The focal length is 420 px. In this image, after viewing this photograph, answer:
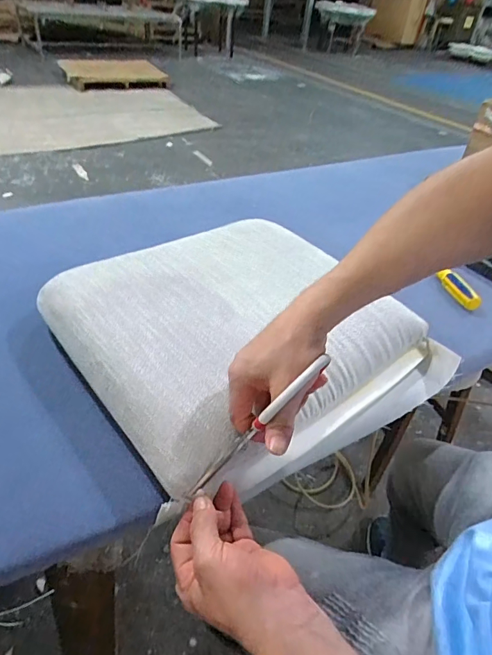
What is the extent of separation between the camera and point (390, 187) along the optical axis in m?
1.148

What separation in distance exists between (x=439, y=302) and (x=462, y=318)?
4.9 centimetres

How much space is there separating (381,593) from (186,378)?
30.1 centimetres

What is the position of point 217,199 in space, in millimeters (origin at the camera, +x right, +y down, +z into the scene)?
(-69, -311, 1029)

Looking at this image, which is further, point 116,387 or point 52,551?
point 116,387

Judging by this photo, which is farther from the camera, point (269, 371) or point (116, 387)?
point (116, 387)

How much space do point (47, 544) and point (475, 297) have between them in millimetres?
712

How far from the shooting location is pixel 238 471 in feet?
1.449

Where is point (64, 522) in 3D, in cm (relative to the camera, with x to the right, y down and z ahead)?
(-17.2, 18.5, 39.4)

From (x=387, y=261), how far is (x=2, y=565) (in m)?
0.428

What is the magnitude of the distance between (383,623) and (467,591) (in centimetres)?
9.2

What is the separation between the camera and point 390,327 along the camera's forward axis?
1.917 feet

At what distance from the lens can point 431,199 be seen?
356 mm

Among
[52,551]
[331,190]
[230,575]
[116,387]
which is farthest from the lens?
[331,190]

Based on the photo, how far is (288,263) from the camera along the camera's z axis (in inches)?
25.96

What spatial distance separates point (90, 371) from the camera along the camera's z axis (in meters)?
0.474

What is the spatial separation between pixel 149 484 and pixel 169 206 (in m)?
0.717

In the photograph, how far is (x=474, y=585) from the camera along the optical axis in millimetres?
353

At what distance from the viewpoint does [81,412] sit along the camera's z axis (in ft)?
1.596

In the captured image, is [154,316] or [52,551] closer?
[52,551]

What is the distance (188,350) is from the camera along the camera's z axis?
49.3 cm

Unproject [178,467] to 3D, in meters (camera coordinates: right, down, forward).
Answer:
(-0.064, 0.132, 0.393)

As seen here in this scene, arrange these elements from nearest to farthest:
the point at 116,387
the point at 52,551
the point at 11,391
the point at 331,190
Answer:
the point at 52,551 → the point at 116,387 → the point at 11,391 → the point at 331,190
